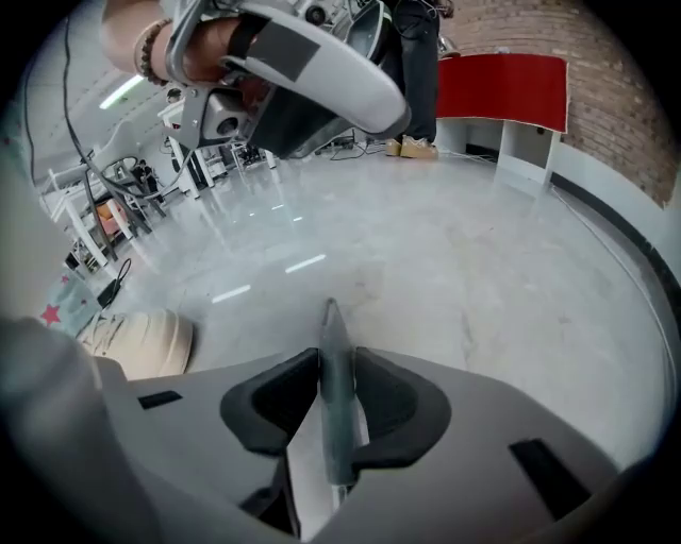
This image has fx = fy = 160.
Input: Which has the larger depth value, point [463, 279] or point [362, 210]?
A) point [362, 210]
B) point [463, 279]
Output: A
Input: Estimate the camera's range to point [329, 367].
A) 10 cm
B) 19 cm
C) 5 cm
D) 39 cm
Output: A
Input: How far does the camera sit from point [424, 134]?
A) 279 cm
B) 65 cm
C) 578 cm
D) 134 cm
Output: B
